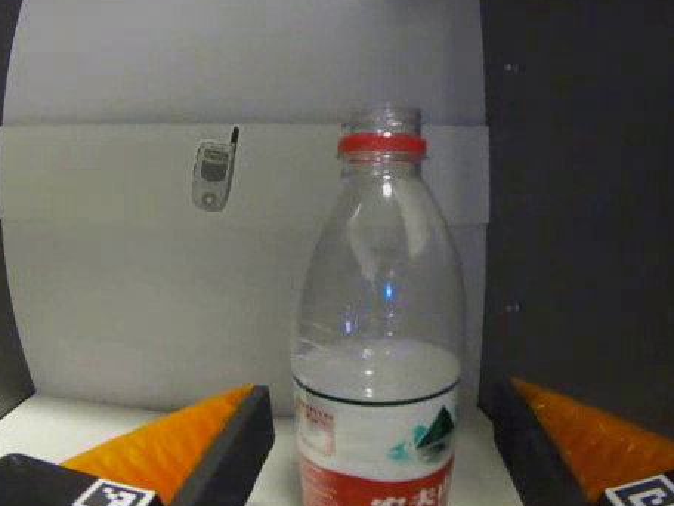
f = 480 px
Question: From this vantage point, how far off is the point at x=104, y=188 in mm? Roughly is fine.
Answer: 303 millimetres

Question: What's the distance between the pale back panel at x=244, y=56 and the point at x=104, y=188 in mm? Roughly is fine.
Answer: 145 millimetres

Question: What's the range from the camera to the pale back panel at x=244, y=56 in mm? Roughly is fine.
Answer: 296 millimetres

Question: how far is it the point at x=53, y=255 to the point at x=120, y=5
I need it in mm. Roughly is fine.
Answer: 215 millimetres

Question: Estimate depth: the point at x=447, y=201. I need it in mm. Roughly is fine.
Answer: 323 millimetres

